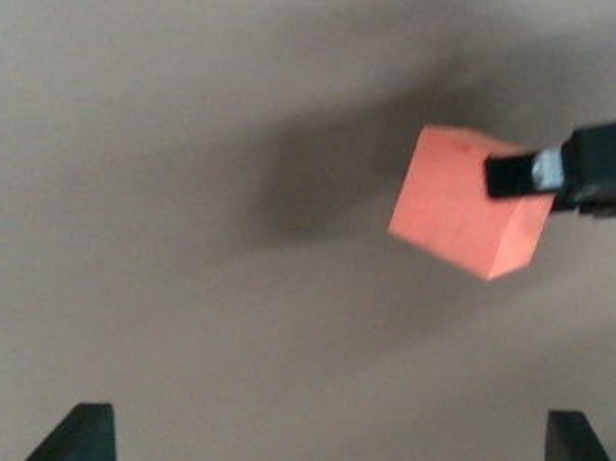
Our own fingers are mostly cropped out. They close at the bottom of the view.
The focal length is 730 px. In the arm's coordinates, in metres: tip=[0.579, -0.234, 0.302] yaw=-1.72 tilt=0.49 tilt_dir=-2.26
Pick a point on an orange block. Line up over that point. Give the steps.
Orange block: at (466, 209)
Where the gripper would land: (143, 130)
Gap right in the image ≈ 0.143 m
Gap up in the image ≈ -0.030 m
Image right, in the arm's axes = (cos(yaw), sin(yaw)) = (cos(-1.72), sin(-1.72)) = (-0.149, -0.989)
Image up, in the arm's axes = (-sin(yaw), cos(yaw)) = (0.989, -0.149)
Move = gap right × image right + gap up × image up = 0.143 × (-0.149, -0.989) + (-0.030) × (0.989, -0.149) = (-0.051, -0.137) m
New position = tip + move = (0.579, -0.234) + (-0.051, -0.137) = (0.528, -0.371) m
Distance to move = √((-0.051)² + (-0.137)²) = 0.146 m
Lined up to begin with (within 0.02 m)? 0.146 ≥ 0.02, so no
